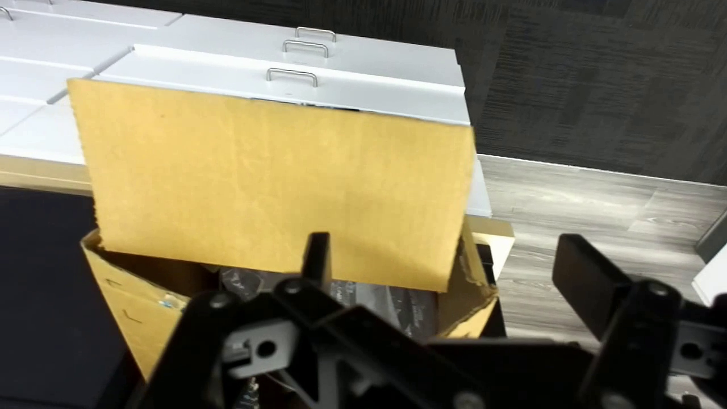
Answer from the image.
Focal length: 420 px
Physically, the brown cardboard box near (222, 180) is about 8.6 inches in length.
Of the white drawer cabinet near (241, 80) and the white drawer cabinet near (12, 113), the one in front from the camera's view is the white drawer cabinet near (12, 113).
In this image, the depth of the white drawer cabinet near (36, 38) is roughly 37.0 inches.
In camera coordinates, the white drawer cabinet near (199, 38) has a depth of 40.8 inches.
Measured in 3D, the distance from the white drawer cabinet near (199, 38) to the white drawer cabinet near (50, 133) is 19.0 inches.
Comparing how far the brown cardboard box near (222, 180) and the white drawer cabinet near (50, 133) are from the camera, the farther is the white drawer cabinet.
